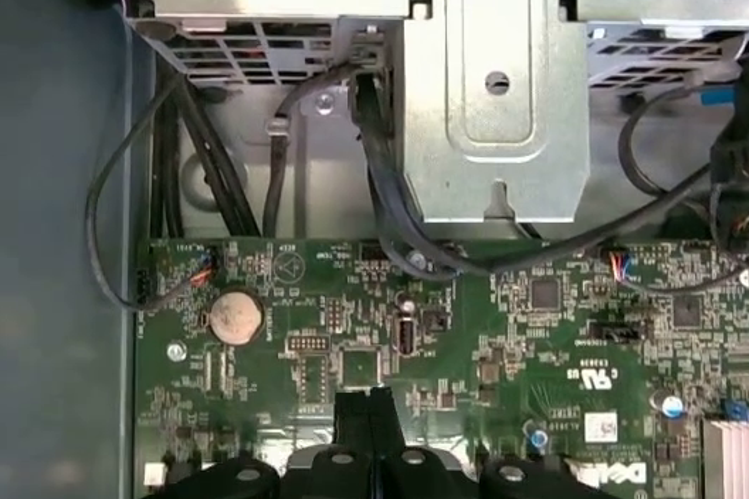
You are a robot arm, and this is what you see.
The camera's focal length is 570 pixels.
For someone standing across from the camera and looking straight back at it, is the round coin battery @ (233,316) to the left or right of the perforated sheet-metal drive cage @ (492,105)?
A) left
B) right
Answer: B
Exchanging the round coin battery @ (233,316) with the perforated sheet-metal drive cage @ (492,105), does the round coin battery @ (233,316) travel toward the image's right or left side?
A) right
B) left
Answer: A
